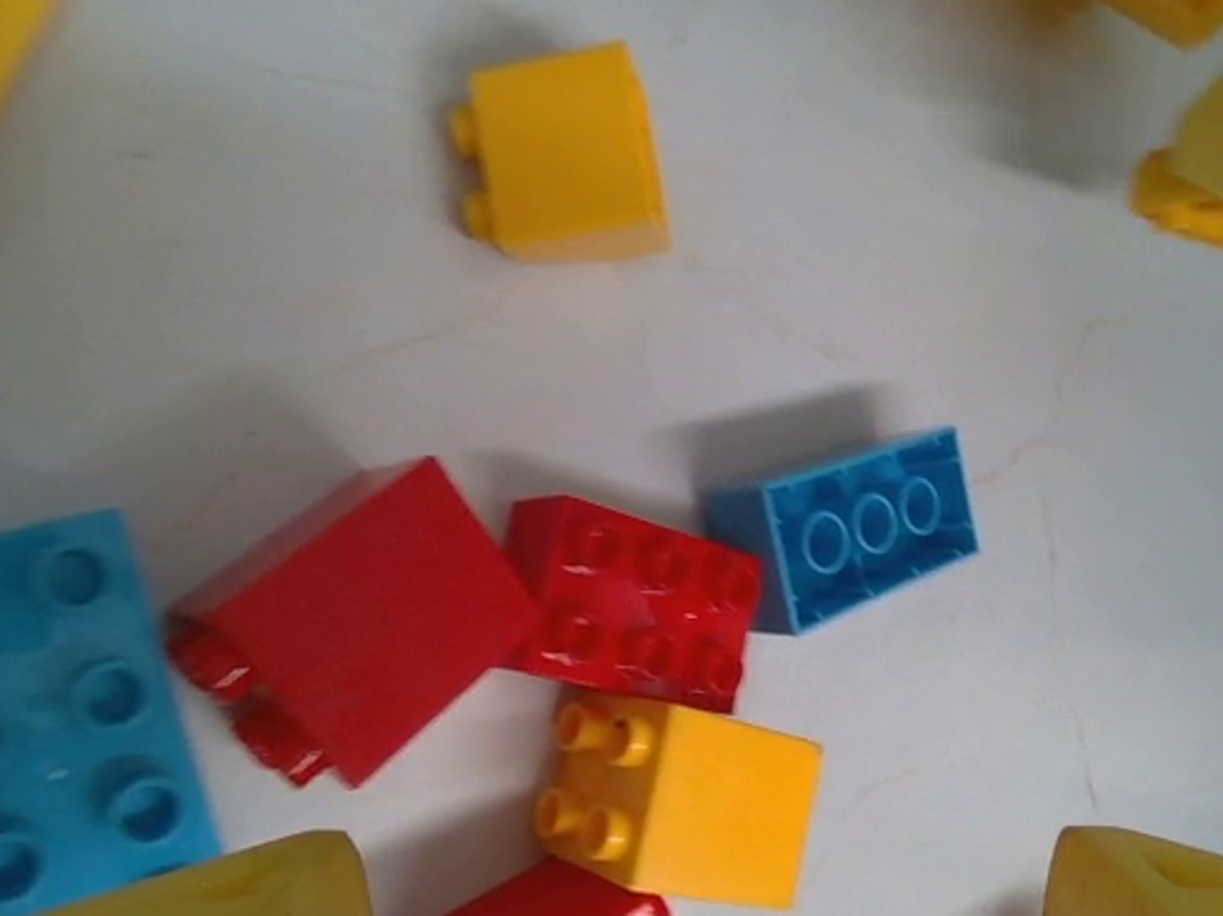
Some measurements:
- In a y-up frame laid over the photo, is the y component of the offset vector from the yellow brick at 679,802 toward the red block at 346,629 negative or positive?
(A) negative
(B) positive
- (B)
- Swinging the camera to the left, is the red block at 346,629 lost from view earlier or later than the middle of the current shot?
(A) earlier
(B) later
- (B)
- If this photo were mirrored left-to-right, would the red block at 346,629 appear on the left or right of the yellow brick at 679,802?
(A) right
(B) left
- (A)
